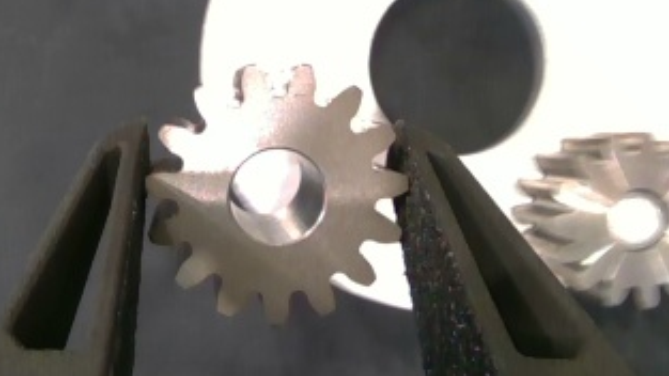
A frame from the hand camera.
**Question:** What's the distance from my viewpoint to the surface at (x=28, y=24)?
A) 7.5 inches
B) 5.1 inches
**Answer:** A

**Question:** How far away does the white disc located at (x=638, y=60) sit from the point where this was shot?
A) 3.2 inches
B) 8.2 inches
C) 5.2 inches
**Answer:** B

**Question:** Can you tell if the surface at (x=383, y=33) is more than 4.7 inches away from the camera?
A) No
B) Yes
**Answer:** B

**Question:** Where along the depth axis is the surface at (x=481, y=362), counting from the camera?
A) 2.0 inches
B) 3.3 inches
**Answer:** B

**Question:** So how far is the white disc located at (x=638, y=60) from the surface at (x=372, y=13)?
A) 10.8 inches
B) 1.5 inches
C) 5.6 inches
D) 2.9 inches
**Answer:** D

